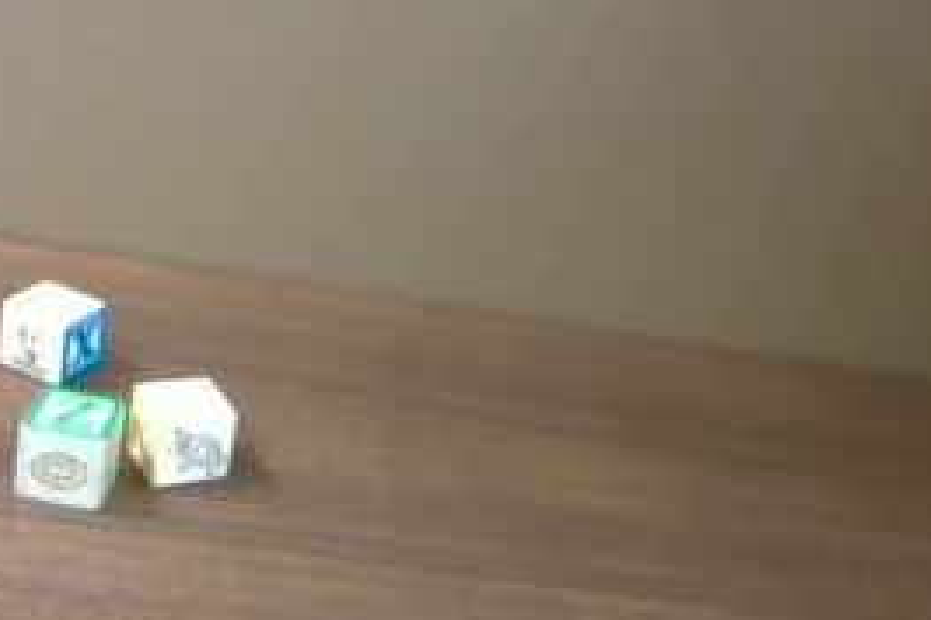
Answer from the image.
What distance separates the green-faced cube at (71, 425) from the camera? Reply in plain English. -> The green-faced cube at (71, 425) has a depth from the camera of 0.401 m.
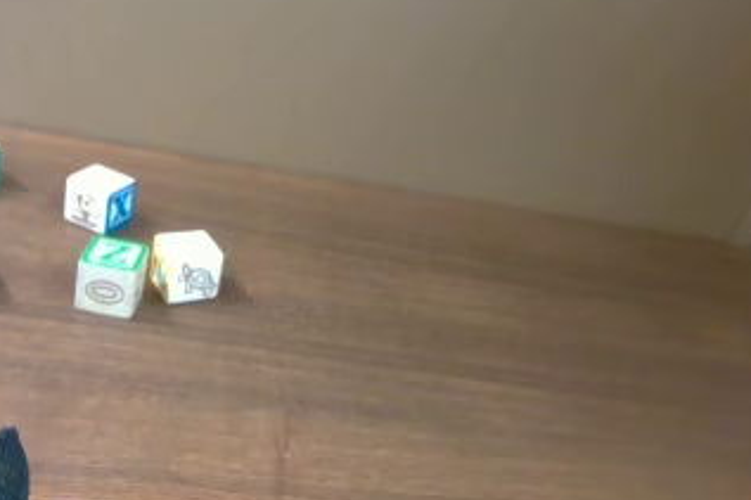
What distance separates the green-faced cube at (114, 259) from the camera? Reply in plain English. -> The green-faced cube at (114, 259) has a depth from the camera of 0.403 m.
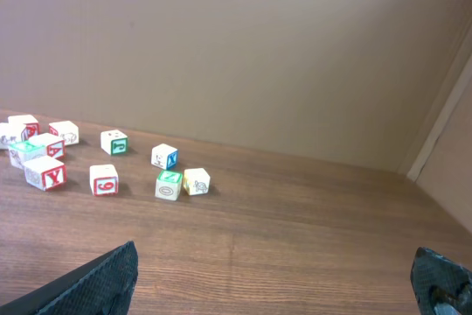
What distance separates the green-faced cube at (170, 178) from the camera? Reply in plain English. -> The green-faced cube at (170, 178) has a depth from the camera of 0.403 m.
